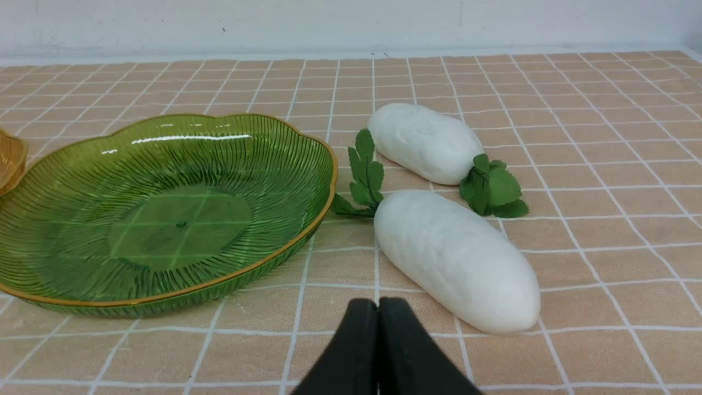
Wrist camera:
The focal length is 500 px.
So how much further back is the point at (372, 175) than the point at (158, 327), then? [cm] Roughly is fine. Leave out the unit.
9

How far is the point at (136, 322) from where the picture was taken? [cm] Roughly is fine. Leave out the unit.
30

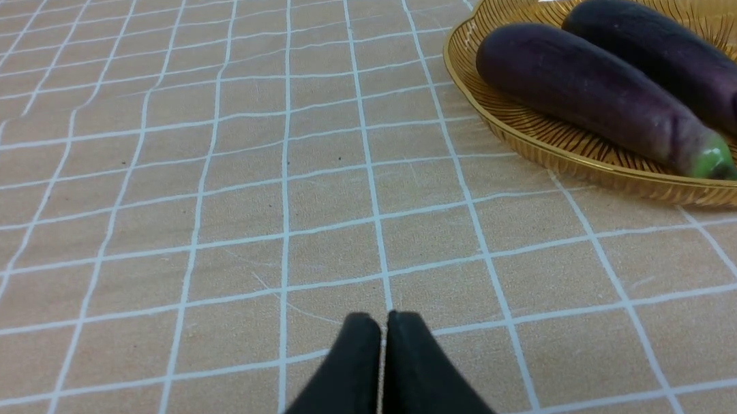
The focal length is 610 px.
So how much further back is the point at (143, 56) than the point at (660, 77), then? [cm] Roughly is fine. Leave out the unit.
14

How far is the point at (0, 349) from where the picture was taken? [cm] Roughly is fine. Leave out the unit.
28

